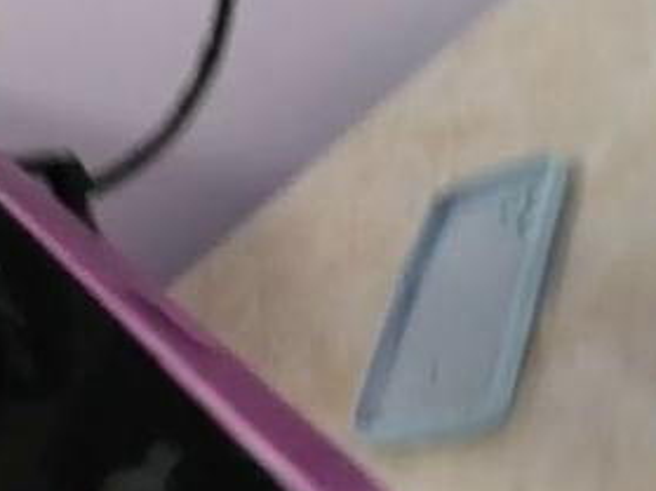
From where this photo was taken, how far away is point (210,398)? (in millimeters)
About 125mm

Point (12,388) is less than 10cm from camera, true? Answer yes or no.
No

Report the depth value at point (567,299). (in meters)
About 0.485m

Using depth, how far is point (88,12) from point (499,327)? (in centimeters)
About 34.5cm

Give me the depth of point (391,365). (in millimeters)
About 527mm

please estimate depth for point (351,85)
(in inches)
About 30.3in

